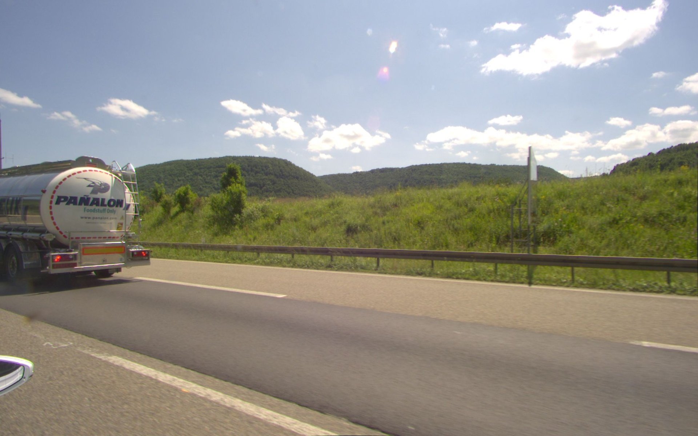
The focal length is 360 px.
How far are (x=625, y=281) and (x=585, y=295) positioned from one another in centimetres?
204

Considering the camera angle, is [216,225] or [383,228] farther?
[216,225]

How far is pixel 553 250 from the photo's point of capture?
42.0 ft

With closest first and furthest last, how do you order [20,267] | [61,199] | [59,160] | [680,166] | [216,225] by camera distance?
[61,199], [20,267], [59,160], [680,166], [216,225]

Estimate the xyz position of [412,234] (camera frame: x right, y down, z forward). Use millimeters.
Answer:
(2935, 431, 16568)

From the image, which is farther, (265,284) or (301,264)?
(301,264)

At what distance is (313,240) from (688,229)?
14.6 m

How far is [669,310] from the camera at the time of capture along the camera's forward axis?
6.69 m

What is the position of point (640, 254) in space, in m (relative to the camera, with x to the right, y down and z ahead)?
(8.98, 0.89, 11.00)

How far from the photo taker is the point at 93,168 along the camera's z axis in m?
9.40

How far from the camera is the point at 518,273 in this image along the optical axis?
10.4m

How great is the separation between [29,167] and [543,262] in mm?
15663

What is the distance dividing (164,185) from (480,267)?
169 ft

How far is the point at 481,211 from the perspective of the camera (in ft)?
52.4

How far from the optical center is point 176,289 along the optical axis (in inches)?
345

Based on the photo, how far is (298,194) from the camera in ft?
88.5

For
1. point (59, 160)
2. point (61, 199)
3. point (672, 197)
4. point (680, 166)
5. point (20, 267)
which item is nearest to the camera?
point (61, 199)

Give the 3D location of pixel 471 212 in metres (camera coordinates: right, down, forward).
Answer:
(5.60, -0.56, 16.43)

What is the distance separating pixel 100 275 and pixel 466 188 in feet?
53.7

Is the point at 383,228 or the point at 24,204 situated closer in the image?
the point at 24,204

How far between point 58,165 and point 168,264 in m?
5.98

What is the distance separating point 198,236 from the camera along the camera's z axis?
22257 mm

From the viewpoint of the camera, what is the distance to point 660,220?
40.2 ft
